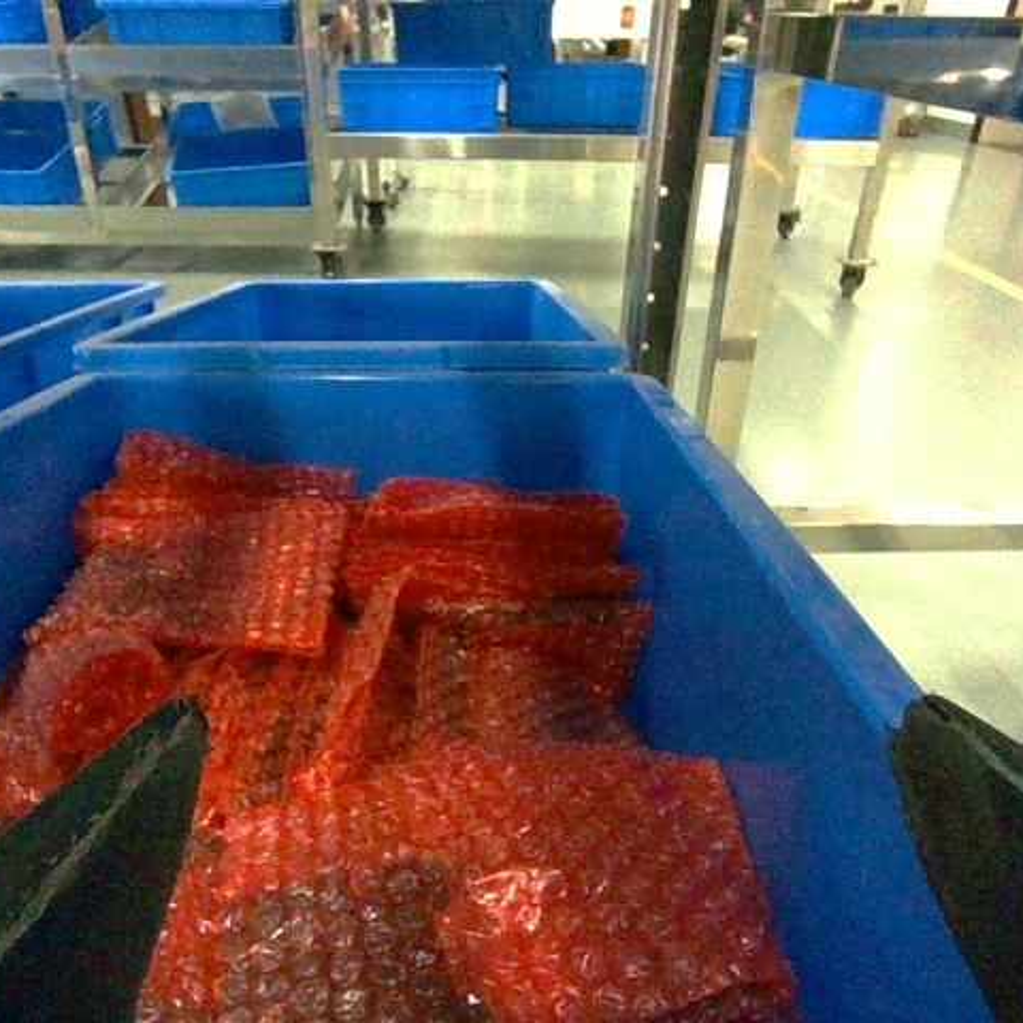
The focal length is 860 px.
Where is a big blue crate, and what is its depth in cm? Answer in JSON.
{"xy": [271, 325], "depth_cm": 95.7}
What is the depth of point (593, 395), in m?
0.52
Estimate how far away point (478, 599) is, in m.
0.43
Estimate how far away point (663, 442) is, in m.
0.41
